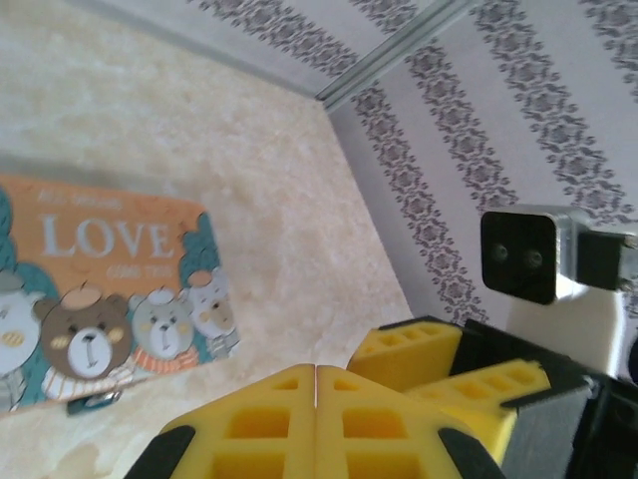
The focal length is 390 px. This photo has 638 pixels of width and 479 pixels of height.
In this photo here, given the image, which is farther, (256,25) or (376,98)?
(376,98)

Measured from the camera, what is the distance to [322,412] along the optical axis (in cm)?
6.9

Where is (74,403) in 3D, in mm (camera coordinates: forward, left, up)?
(257, 158, -106)

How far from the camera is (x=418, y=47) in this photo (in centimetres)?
75.2

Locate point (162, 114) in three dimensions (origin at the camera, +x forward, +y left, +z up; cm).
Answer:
(44.2, 16.9, 14.5)

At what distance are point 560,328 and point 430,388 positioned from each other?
0.281 feet

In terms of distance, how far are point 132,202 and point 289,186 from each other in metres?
0.325

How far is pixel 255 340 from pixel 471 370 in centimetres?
26.4

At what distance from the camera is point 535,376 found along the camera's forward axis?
0.464 ft

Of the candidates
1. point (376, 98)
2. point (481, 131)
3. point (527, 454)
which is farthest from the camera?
point (376, 98)

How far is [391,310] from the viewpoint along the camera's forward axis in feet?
2.203

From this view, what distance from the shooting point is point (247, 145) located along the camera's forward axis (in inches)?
21.36

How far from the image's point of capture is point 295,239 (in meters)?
0.541

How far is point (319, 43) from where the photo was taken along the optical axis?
694 mm

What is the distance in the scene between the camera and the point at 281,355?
1.415 ft

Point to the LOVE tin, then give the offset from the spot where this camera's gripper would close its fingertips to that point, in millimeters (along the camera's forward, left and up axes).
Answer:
(110, 249), offset (157, 131, 30)

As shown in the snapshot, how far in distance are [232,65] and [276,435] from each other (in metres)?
0.663

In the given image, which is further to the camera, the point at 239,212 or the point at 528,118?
the point at 528,118
